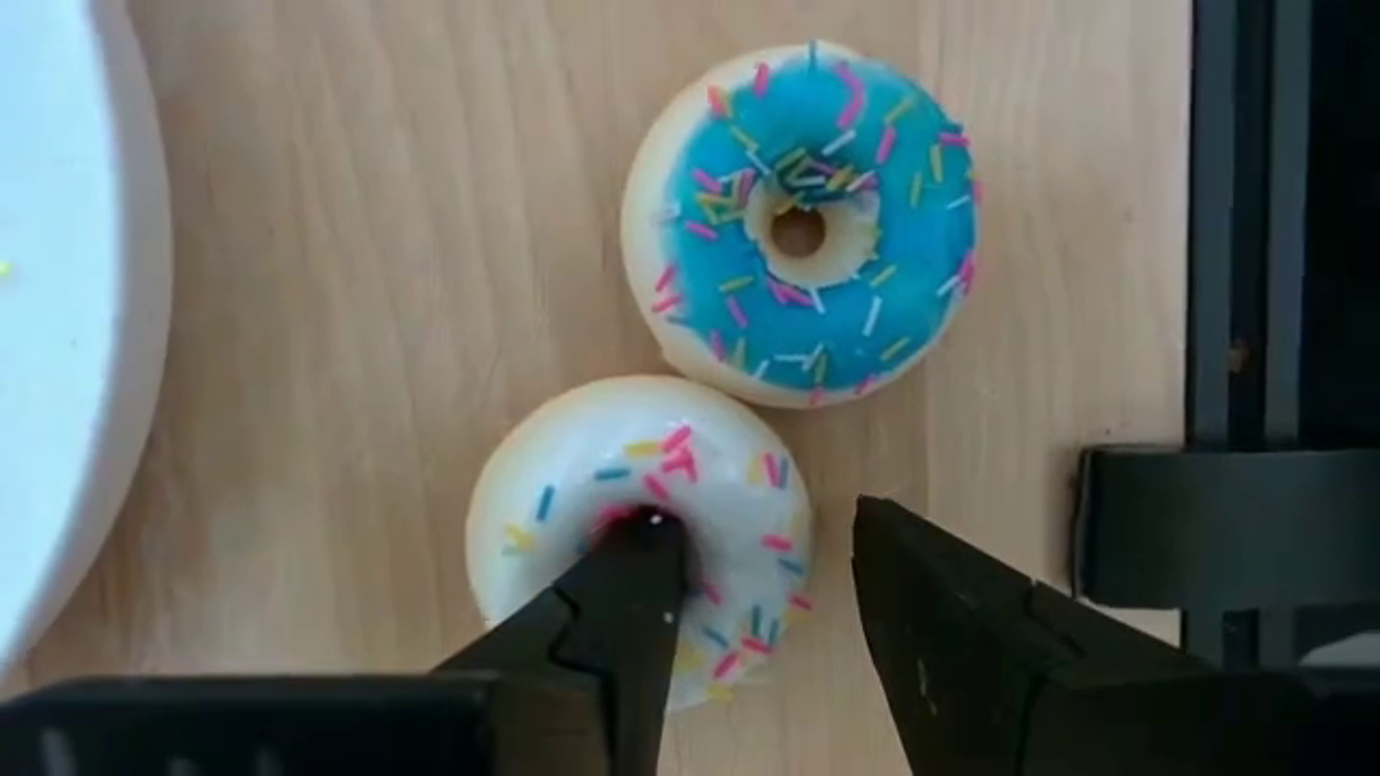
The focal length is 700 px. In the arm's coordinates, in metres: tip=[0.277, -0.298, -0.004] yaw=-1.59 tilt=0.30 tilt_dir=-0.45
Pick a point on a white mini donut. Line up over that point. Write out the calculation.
White mini donut: at (744, 518)
Spot straight below the gripper: (760, 516)
Gap right in the picture ≈ -0.005 m
Gap up in the picture ≈ 0.003 m
Picture right, in the arm's axes = (cos(yaw), sin(yaw)) = (cos(-1.59), sin(-1.59)) = (-0.019, -1.000)
Picture up, in the arm's axes = (-sin(yaw), cos(yaw)) = (1.000, -0.019)
Move = gap right × picture right + gap up × picture up = -0.005 × (-0.019, -1.000) + 0.003 × (1.000, -0.019) = (0.003, 0.005) m
Target = tip + move = (0.277, -0.298) + (0.003, 0.005) = (0.280, -0.293) m
Distance to move = √(0.003² + 0.005²) = 0.006 m
Lined up before the move (within 0.02 m)? 0.006 < 0.02, so yes
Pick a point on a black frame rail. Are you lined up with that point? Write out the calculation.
Black frame rail: at (1273, 259)
Spot straight below the gripper: (760, 516)
Gap right in the picture ≈ 0.086 m
Gap up in the picture ≈ 0.040 m
Picture right, in the arm's axes = (cos(yaw), sin(yaw)) = (cos(-1.59), sin(-1.59)) = (-0.019, -1.000)
Picture up, in the arm's axes = (-sin(yaw), cos(yaw)) = (1.000, -0.019)
Move = gap right × picture right + gap up × picture up = 0.086 × (-0.019, -1.000) + 0.040 × (1.000, -0.019) = (0.038, -0.087) m
Target = tip + move = (0.277, -0.298) + (0.038, -0.087) = (0.315, -0.385) m
Distance to move = √(0.038² + (-0.087)²) = 0.095 m
Lined up (within 0.02 m)? 0.095 ≥ 0.02, so no
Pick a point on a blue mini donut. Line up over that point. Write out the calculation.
Blue mini donut: at (798, 216)
Spot straight below the gripper: (760, 516)
Gap right in the picture ≈ 0.004 m
Gap up in the picture ≈ 0.045 m
Picture right, in the arm's axes = (cos(yaw), sin(yaw)) = (cos(-1.59), sin(-1.59)) = (-0.019, -1.000)
Picture up, in the arm's axes = (-sin(yaw), cos(yaw)) = (1.000, -0.019)
Move = gap right × picture right + gap up × picture up = 0.004 × (-0.019, -1.000) + 0.045 × (1.000, -0.019) = (0.045, -0.005) m
Target = tip + move = (0.277, -0.298) + (0.045, -0.005) = (0.322, -0.303) m
Distance to move = √(0.045² + (-0.005)²) = 0.045 m
Lined up before the move (within 0.02 m)? 0.045 ≥ 0.02, so no
